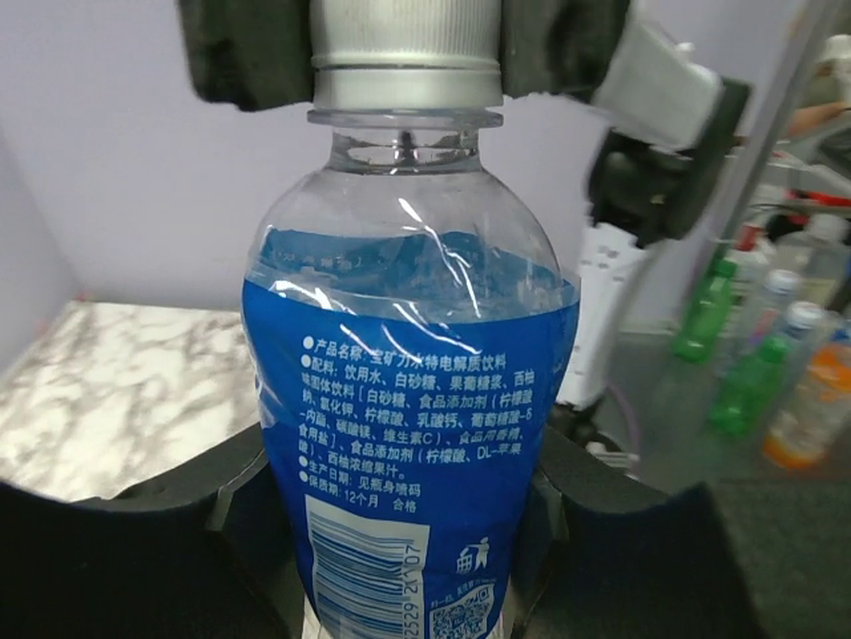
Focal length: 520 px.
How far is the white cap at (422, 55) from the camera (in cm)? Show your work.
Real size ≈ 2.7 cm
Edges: (314, 55), (497, 55)
Size in the image = 497 − 314 = 183 px
Depth = focal length × real size / size in the image = 520 × 2.7 / 183 = 7.7 cm
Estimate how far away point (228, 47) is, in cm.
5.3
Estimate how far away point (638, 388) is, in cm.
77.4
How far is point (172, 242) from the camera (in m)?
0.86
